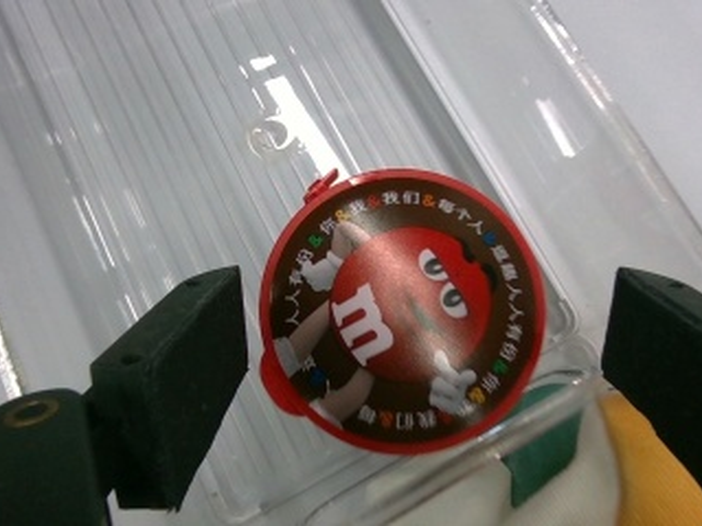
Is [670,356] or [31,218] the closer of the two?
[670,356]

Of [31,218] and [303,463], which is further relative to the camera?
[31,218]

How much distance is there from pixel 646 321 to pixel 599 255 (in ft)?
0.41

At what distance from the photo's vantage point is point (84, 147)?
0.20 m

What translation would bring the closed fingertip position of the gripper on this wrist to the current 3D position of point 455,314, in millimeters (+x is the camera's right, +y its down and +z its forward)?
(6, 5, -8)

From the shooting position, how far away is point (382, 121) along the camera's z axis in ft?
0.66

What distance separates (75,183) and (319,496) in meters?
0.15

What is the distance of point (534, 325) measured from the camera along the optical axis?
105mm

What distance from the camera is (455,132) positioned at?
20.1cm

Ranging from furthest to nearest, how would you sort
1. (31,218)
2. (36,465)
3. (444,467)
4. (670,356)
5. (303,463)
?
(31,218)
(303,463)
(444,467)
(670,356)
(36,465)

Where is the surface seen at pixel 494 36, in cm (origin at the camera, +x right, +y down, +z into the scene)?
(6.6, -10.4, 21.2)

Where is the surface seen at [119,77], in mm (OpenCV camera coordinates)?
(-97, -78, 206)

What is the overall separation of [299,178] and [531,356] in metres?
0.12

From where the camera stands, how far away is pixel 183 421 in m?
0.07

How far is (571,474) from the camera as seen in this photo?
108 millimetres

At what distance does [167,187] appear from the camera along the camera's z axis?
19.5 cm

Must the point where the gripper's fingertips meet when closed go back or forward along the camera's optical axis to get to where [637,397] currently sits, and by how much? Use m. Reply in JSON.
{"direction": "back", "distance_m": 0.031}

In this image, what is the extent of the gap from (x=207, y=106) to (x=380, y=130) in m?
0.07

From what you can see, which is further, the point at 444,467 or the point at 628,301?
the point at 444,467

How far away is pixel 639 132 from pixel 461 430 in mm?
173

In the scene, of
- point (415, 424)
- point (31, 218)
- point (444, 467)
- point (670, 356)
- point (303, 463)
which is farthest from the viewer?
point (31, 218)

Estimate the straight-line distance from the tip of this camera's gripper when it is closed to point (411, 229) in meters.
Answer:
0.01

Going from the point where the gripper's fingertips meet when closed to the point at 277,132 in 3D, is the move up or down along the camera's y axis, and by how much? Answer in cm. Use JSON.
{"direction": "up", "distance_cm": 6.1}

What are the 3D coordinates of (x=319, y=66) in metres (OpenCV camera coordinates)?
(-0.013, -0.085, 0.208)

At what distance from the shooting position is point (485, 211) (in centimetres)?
11.0

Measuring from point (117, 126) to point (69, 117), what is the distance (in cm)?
2.0

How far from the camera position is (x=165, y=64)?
207mm
